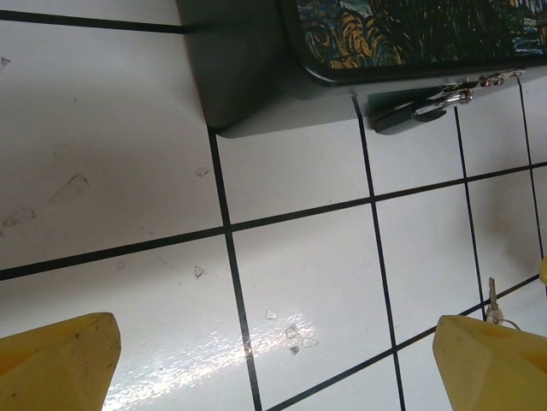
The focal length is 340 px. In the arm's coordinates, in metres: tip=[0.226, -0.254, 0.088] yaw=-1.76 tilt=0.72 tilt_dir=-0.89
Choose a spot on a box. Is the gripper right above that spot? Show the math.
Box: pixel (247, 77)
Where the gripper would land: (194, 288)
Gap right in the image ~ 0.000 m
Gap up in the image ~ 0.080 m
Image right, in the arm's axes = (cos(yaw), sin(yaw)) = (cos(-1.76), sin(-1.76)) = (-0.188, -0.982)
Image up, in the arm's axes = (-sin(yaw), cos(yaw)) = (0.982, -0.188)
Move = gap right * image right + gap up * image up = 0.000 * (-0.188, -0.982) + 0.080 * (0.982, -0.188) = (0.079, -0.015) m
Goal = tip + move = (0.226, -0.254) + (0.079, -0.015) = (0.305, -0.269) m
Length of the move = sqrt(0.079**2 + (-0.015)**2) = 0.080 m
Lined up (within 0.02 m)? 0.080 >= 0.02, so no
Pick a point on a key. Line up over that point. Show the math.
Key: pixel (492, 300)
Where the gripper would land: (194, 288)
Gap right in the image ~ 0.242 m
Gap up in the image ~ -0.028 m
Image right, in the arm's axes = (cos(yaw), sin(yaw)) = (cos(-1.76), sin(-1.76)) = (-0.188, -0.982)
Image up, in the arm's axes = (-sin(yaw), cos(yaw)) = (0.982, -0.188)
Move = gap right * image right + gap up * image up = 0.242 * (-0.188, -0.982) + (-0.028) * (0.982, -0.188) = (-0.073, -0.232) m
Goal = tip + move = (0.226, -0.254) + (-0.073, -0.232) = (0.153, -0.486) m
Length of the move = sqrt((-0.073)**2 + (-0.232)**2) = 0.243 m
Already lined up (within 0.02 m)? 0.243 >= 0.02, so no
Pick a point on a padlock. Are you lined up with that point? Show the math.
Padlock: pixel (420, 109)
Where the gripper would land: (194, 288)
Gap right in the image ~ 0.109 m
Gap up in the image ~ 0.093 m
Image right, in the arm's axes = (cos(yaw), sin(yaw)) = (cos(-1.76), sin(-1.76)) = (-0.188, -0.982)
Image up, in the arm's axes = (-sin(yaw), cos(yaw)) = (0.982, -0.188)
Move = gap right * image right + gap up * image up = 0.109 * (-0.188, -0.982) + 0.093 * (0.982, -0.188) = (0.071, -0.125) m
Goal = tip + move = (0.226, -0.254) + (0.071, -0.125) = (0.297, -0.379) m
Length of the move = sqrt(0.071**2 + (-0.125)**2) = 0.144 m
Lined up (within 0.02 m)? 0.144 >= 0.02, so no
